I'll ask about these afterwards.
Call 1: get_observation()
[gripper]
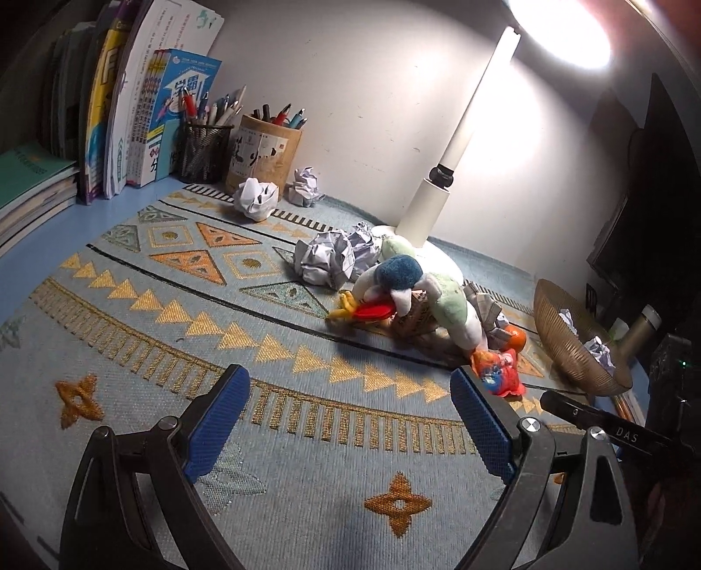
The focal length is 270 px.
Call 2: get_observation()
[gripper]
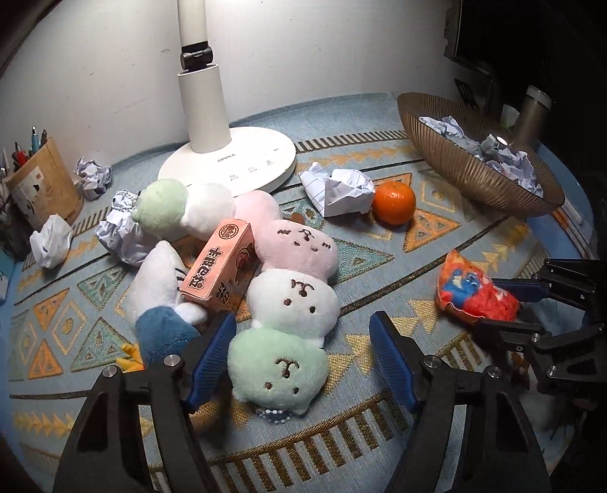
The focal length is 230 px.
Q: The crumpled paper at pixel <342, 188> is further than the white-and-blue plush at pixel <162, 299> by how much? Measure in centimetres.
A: 6.1
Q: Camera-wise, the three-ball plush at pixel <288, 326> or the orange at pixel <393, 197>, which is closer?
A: three-ball plush
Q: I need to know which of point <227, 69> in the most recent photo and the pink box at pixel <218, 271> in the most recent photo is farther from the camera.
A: point <227, 69> in the most recent photo
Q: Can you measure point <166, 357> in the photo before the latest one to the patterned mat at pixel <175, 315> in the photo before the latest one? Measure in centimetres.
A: 3.8
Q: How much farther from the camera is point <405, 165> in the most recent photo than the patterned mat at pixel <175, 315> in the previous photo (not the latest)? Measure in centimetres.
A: 8.8
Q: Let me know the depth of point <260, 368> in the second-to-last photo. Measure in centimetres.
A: 16.9
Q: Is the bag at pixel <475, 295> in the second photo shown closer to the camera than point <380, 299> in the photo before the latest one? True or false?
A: True.
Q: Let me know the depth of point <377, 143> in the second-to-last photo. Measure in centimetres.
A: 39.3
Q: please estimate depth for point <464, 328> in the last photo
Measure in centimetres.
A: 13.6
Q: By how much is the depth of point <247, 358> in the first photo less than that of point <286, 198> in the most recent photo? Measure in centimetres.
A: 4.2
